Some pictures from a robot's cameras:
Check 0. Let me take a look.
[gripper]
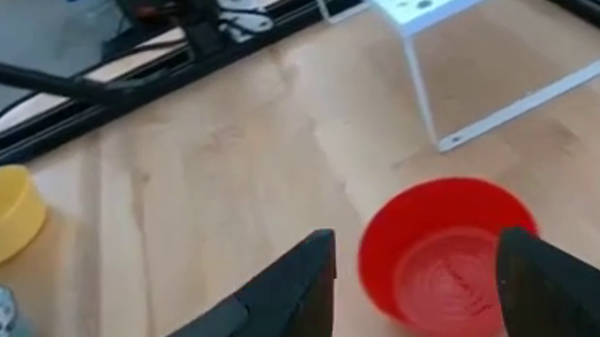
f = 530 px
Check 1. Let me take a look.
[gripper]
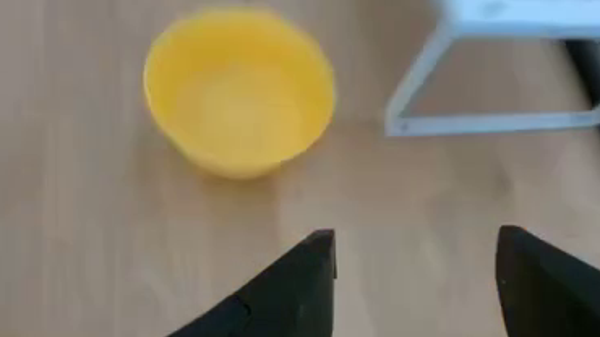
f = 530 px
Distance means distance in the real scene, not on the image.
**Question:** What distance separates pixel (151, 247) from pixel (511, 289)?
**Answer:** 27.0 centimeters

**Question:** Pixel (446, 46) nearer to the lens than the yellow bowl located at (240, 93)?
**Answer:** yes

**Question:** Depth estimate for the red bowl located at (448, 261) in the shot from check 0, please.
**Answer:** 37.2 centimeters

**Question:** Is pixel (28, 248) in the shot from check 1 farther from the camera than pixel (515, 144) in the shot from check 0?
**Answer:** no

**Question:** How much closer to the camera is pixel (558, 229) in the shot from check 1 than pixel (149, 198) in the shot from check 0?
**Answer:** 17.2 centimeters

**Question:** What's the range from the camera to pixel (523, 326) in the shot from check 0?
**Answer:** 8.7 centimeters

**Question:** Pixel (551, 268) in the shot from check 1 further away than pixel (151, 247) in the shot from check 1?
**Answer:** no

